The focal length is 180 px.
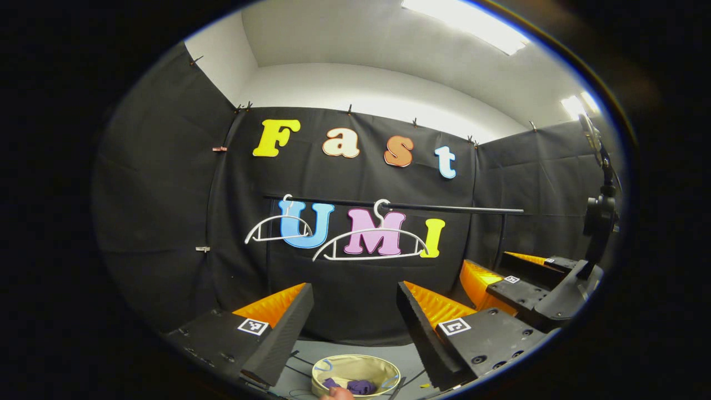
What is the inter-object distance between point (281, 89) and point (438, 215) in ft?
6.275

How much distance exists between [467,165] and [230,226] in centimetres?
178.6

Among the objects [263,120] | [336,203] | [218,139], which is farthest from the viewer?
[263,120]

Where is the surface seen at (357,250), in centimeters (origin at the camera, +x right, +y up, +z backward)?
(1.2, -32.7, -103.6)

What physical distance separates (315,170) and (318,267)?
2.202ft

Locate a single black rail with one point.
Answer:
(444,208)

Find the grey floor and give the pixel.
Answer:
[409, 356]

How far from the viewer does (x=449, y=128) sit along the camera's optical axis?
4.493 feet

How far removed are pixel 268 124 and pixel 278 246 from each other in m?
0.928

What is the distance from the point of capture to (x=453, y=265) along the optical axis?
1090 mm

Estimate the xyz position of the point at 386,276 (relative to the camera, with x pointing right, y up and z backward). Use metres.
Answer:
(0.190, -0.527, -1.019)

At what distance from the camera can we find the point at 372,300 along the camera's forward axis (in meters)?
0.989

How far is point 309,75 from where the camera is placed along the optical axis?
4.485 feet

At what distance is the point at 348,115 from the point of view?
1111mm

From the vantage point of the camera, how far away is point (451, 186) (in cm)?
112.0

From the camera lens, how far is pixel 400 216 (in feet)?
3.537

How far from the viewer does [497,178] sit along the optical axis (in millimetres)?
943

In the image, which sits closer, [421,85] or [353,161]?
[353,161]

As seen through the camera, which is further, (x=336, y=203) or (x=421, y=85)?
(x=421, y=85)
